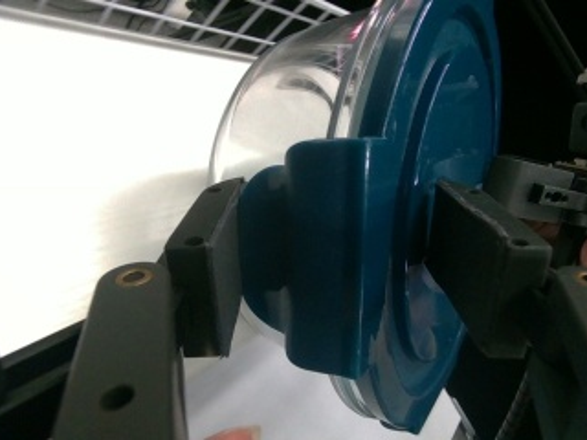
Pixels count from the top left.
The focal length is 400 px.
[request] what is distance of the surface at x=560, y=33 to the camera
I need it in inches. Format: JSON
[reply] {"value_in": 45.7}
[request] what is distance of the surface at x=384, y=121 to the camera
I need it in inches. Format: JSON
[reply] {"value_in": 3.8}
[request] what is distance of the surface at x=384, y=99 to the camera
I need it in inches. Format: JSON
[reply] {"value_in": 3.8}
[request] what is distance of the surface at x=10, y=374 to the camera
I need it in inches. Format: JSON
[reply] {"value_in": 2.7}
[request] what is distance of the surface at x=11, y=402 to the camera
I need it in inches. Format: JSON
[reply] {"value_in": 2.6}
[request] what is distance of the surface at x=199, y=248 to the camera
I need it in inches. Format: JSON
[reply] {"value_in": 3.2}
